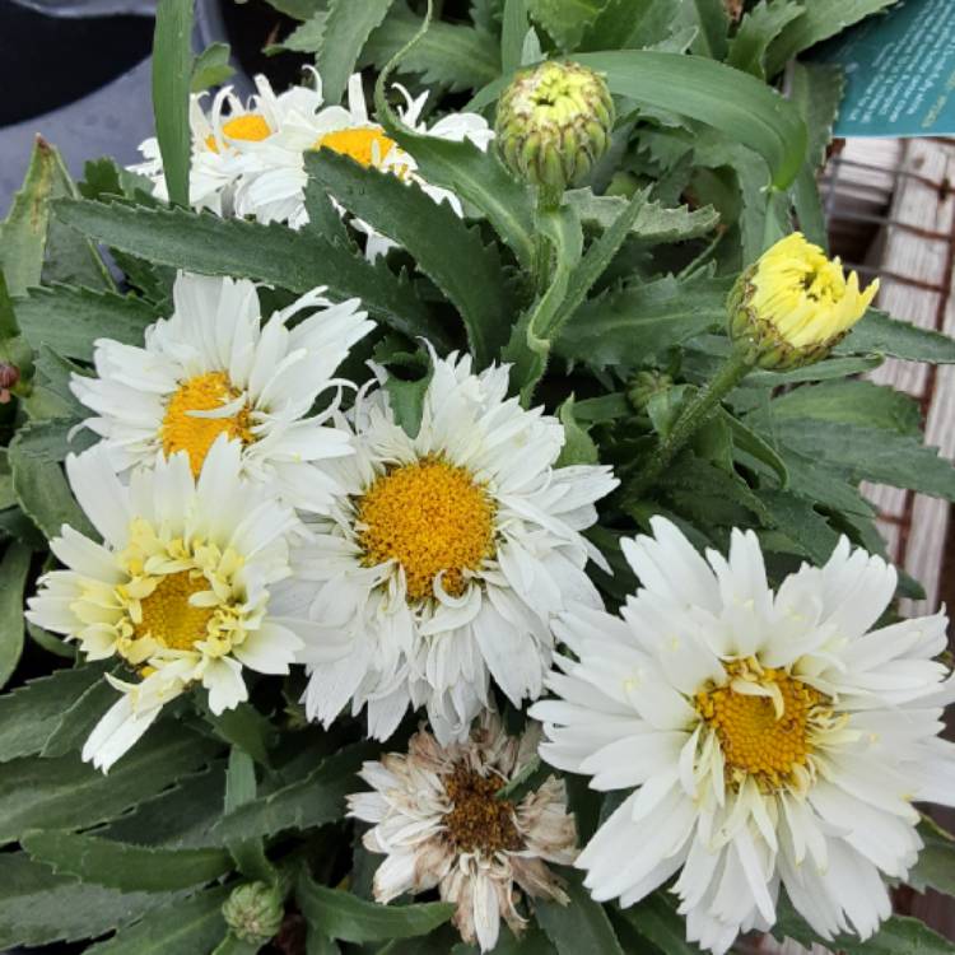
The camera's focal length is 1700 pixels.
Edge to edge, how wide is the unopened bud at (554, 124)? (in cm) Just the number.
2.1
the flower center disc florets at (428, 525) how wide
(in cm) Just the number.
2.7
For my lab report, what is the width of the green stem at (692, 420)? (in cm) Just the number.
0.4
